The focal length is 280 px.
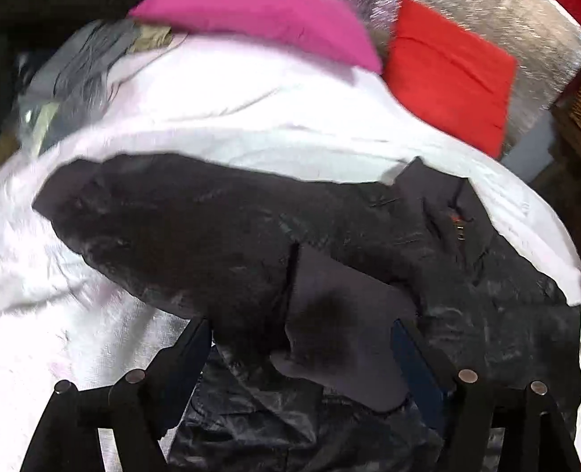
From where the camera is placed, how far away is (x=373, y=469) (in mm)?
136

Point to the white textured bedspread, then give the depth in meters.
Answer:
(255, 120), 0.365 meters

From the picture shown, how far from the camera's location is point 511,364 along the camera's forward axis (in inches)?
7.84

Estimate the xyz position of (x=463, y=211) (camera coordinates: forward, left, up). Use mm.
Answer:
(305, -224, 34)

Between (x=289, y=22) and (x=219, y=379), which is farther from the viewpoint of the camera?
(x=289, y=22)

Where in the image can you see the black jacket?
(345, 262)

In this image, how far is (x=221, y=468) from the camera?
123mm

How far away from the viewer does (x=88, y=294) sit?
0.17m

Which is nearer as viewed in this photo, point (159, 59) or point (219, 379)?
point (219, 379)

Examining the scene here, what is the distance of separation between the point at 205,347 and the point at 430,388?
0.272 feet

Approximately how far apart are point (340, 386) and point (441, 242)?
0.20 meters

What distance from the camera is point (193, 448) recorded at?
125mm

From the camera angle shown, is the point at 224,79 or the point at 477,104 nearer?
the point at 224,79

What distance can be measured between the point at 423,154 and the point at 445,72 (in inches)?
13.74

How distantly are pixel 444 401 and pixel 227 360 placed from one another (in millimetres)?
110

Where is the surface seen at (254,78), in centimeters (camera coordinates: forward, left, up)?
(36.5, 5.5, 23.9)

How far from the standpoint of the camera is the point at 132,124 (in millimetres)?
322

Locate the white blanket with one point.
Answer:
(31, 298)

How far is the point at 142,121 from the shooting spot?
329mm

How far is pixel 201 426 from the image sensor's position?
135mm
